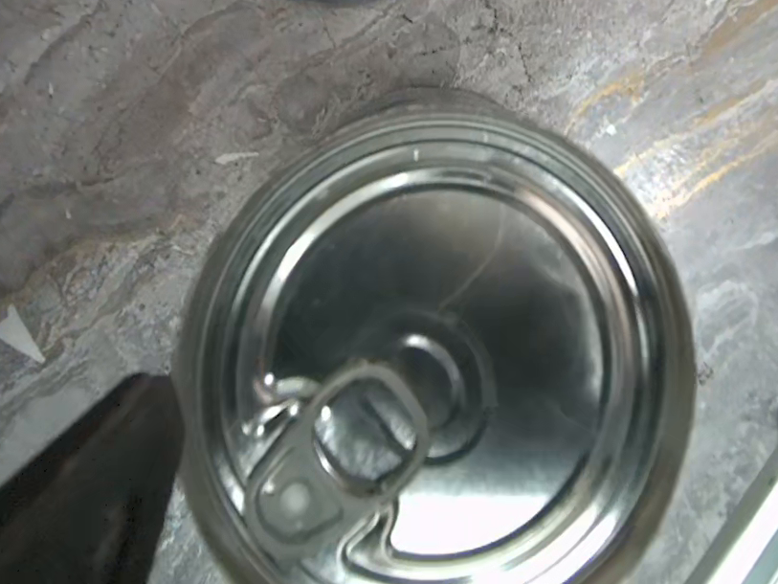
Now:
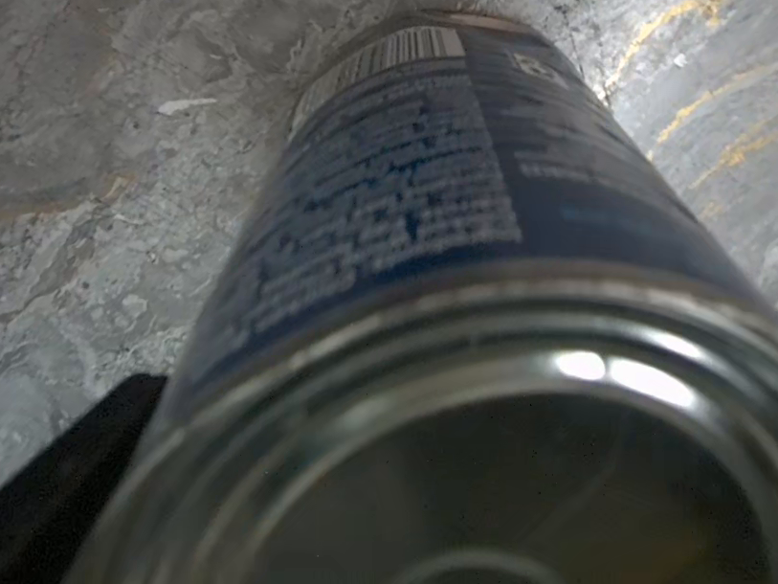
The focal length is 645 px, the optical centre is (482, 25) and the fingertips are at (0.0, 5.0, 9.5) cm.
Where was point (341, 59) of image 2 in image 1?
[353, 122]
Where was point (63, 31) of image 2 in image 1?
[155, 98]
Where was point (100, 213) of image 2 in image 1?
[162, 243]
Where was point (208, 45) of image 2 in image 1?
[257, 111]
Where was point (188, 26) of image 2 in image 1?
[244, 96]
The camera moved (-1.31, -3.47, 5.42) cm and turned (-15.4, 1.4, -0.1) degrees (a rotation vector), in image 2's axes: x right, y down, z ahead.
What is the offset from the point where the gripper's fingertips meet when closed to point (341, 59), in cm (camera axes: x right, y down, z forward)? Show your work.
In image 1: (353, 122)
Lens distortion: small
With the camera's turn undone = (353, 122) rotated by (15.4, -1.4, 0.1) degrees = (337, -53)
Parallax in y = -53 − 59 = -112 px
Pixels from centre = -53 − 25 = -78 px
Depth = (focal length × move down − pixels from centre × move ahead) / parallax = (645 × (-3.47) − (-78) × 5.42) / (-112) = (-2238.15 − (-422.76)) / (-112) = -1815.39 / (-112) = 16.2 cm
Right of the camera = (x − centre x) × depth / focal length = (341 − 482) × 16.2 / 645 = -3.5 cm
Down from the camera = (y − centre y) × depth / focal length = (59 − 25) × 16.2 / 645 = 0.9 cm
Offset = (right, down, depth) − fingertips = (-3.5, 0.9, 16.2) − (0.0, 5.0, 9.5) = (-3.5, -4.1, 6.7) cm
Between the fingers? no
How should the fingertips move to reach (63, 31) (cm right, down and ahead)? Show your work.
In image 1: (155, 98)
Lens distortion: small
With the camera's turn undone = (155, 98) rotated by (15.4, -1.4, 0.1) degrees = (133, -77)
Parallax in y = -77 − 31 = -108 px
Pixels from centre = -77 − 25 = -102 px
Depth = (focal length × move down − pixels from centre × move ahead) / parallax = (645 × (-3.47) − (-102) × 5.42) / (-108) = (-2238.15 − (-552.84)) / (-108) = -1685.31 / (-108) = 15.6 cm
Right of the camera = (x − centre x) × depth / focal length = (63 − 482) × 15.6 / 645 = -10.1 cm
Down from the camera = (y − centre y) × depth / focal length = (31 − 25) × 15.6 / 645 = 0.1 cm
Offset = (right, down, depth) − fingertips = (-10.1, 0.1, 15.6) − (0.0, 5.0, 9.5) = (-10.1, -4.9, 6.1) cm
Between the fingers? no
